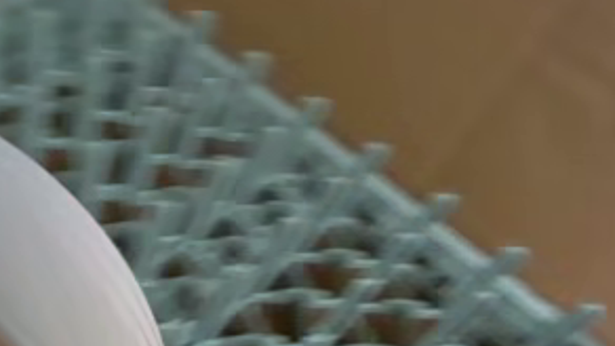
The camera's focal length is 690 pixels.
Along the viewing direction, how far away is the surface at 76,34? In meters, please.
Approx. 0.509 m
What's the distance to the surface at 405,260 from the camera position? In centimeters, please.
Approx. 52.1 cm
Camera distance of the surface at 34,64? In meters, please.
Approx. 0.478 m
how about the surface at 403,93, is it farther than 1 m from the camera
No
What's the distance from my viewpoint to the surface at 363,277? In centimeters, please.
Approx. 49.0 cm
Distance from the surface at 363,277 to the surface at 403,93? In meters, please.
Approx. 0.165 m
